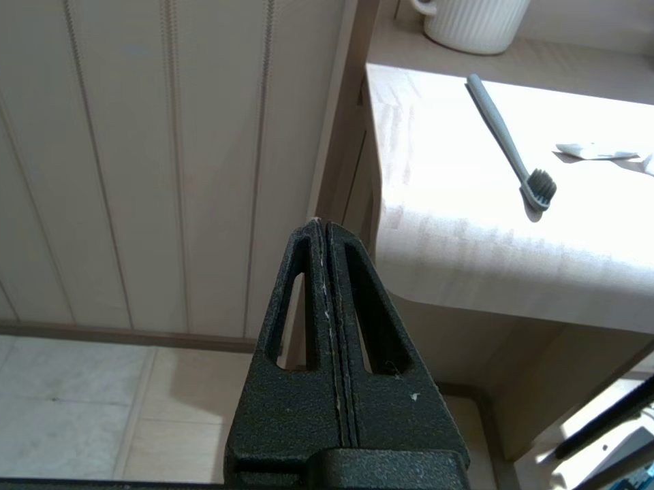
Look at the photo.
Work out how far the toothbrush at pixel (505, 137) is from pixel (182, 240).
1) 63.4 cm 2) 39.1 cm 3) 102.9 cm

1

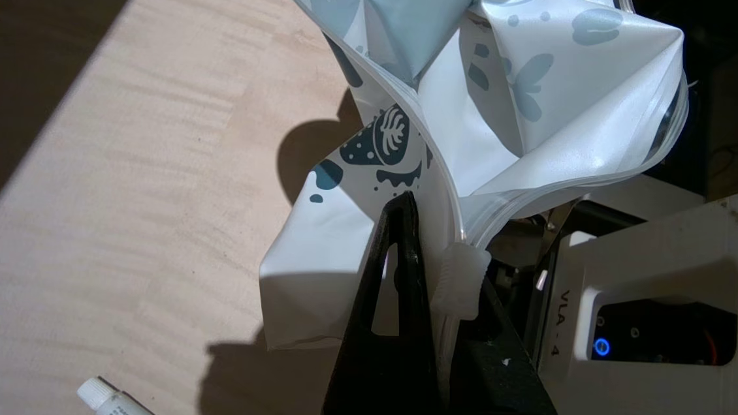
Work out how far the small white tube at pixel (125, 414) is from pixel (233, 118).
1) 5.6 cm 2) 15.1 cm 3) 9.2 cm 4) 24.8 cm

2

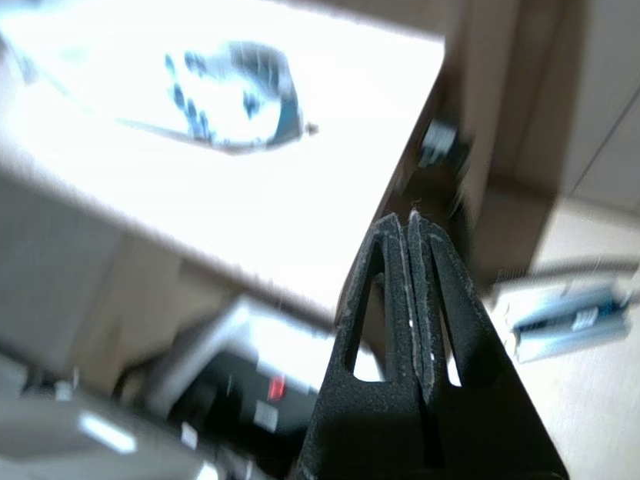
Work out how far pixel (398, 56) is from pixel (216, 161).
1) 16.4 cm 2) 9.8 cm 3) 5.8 cm 4) 3.5 cm

1

